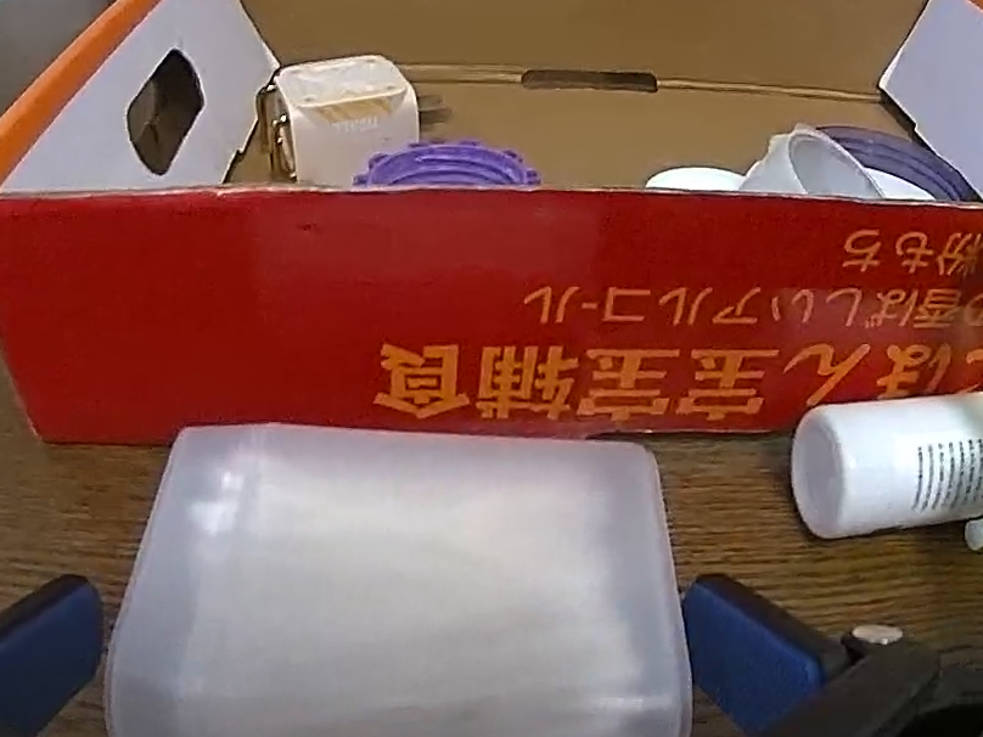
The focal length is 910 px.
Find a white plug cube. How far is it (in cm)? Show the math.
Location: (327, 112)
Edges: (285, 133), (418, 109)
Size in pixels = sqrt((418 - 285)^2 + (133 - 109)^2) = 135 px
Physical size ≈ 4.5 cm
Distance = focal length * physical size / size in pixels = 910 * 4.5 / 135 = 30.3 cm
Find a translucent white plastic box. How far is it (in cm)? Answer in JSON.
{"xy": [400, 619], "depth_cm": 12.8}
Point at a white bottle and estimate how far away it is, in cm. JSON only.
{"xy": [917, 461], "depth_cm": 16.4}
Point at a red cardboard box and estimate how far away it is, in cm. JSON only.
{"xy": [594, 339], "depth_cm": 18.2}
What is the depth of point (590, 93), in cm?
37.1
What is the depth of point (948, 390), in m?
0.187
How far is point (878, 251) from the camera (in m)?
0.162
